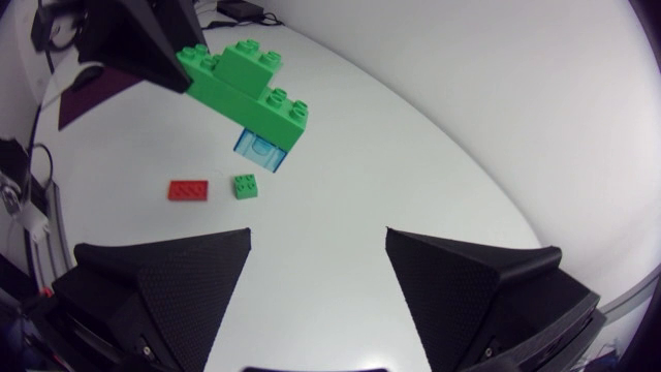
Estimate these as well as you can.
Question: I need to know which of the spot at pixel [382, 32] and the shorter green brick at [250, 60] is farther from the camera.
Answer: The spot at pixel [382, 32] is the more distant one.

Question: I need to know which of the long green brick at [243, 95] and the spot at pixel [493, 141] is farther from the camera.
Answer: The spot at pixel [493, 141] is the more distant one.

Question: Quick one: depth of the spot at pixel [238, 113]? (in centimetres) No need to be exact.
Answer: The spot at pixel [238, 113] sits about 13 centimetres away.

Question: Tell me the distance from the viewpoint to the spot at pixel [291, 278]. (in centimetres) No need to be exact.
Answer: Approximately 29 centimetres.

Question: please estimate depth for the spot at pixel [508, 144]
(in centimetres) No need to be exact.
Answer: 49 centimetres or so.

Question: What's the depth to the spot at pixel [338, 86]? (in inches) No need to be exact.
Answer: The depth is 24 inches.

